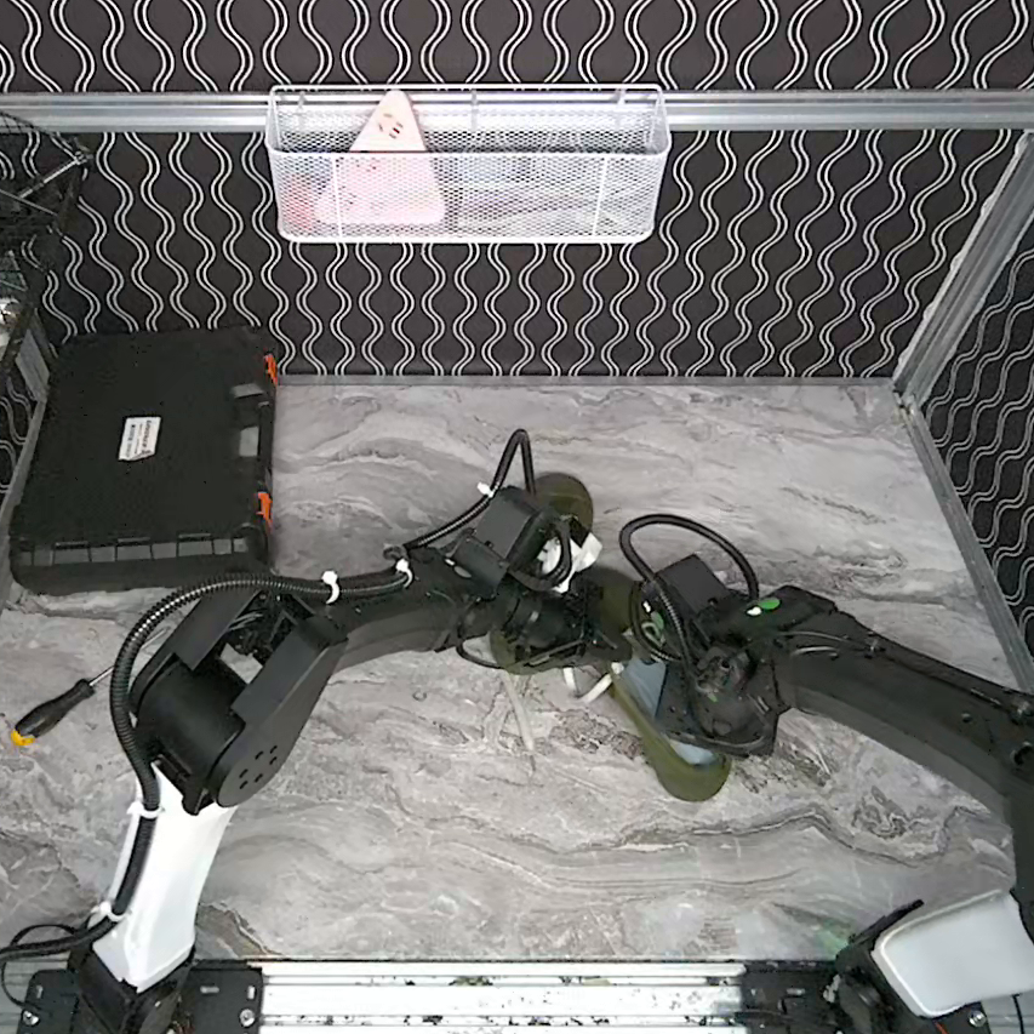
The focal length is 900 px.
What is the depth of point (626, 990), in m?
0.78
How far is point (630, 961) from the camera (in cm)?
79.6
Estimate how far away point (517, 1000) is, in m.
0.77
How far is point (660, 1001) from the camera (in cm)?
77.4
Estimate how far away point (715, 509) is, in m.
1.10
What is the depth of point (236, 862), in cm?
84.5
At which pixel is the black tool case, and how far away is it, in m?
(154, 458), 1.049 m
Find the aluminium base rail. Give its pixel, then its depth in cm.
(669, 1016), 77.1 cm
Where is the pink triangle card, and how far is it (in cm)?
(389, 182), 88.4 cm
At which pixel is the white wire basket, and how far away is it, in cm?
(331, 188), 89.5 cm
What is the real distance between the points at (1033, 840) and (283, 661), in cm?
40.7
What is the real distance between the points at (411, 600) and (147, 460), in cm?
49.7
